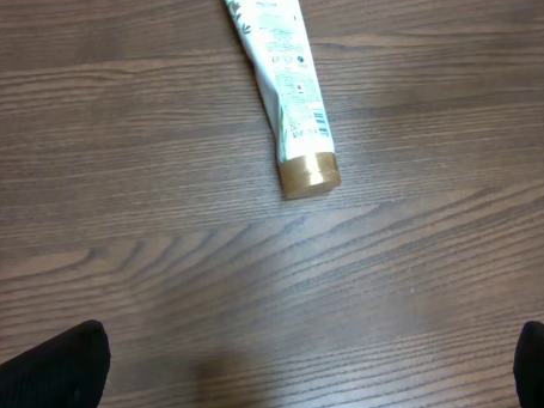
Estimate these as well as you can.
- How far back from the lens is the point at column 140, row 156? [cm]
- 34.9 cm
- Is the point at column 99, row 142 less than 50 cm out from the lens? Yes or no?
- yes
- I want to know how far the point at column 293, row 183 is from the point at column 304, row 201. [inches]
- 1.7 in
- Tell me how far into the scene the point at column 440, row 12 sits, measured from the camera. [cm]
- 36.9 cm
